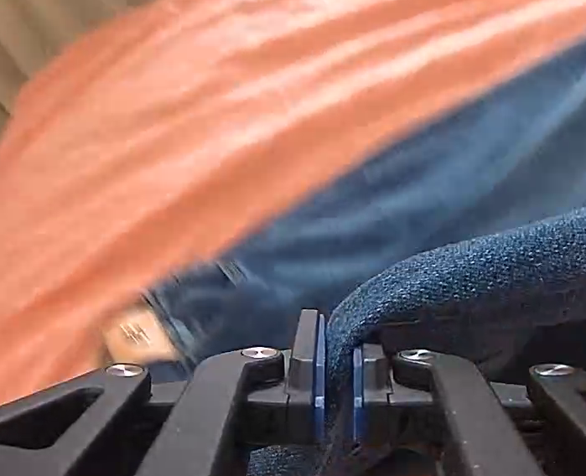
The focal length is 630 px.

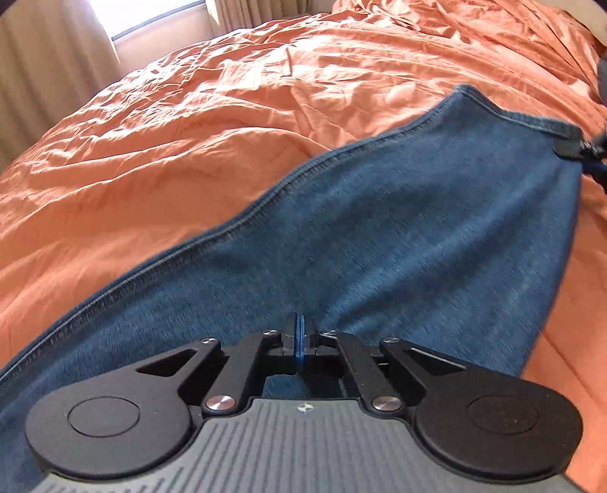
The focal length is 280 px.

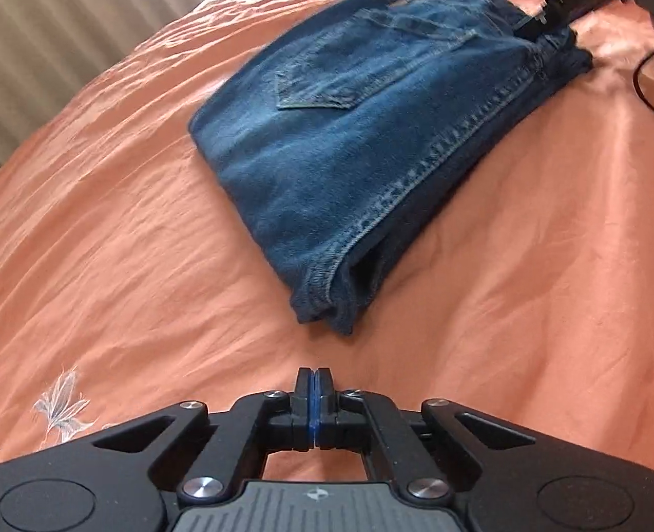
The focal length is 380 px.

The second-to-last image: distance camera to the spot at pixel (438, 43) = 42.5 centimetres
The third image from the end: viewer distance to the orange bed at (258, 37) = 76.6 centimetres
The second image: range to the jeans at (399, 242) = 17.8 centimetres
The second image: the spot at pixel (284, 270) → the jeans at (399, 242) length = 7.7 centimetres
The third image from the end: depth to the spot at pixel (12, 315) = 56.2 centimetres
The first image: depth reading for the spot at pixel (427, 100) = 52.6 centimetres
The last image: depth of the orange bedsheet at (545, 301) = 14.8 centimetres
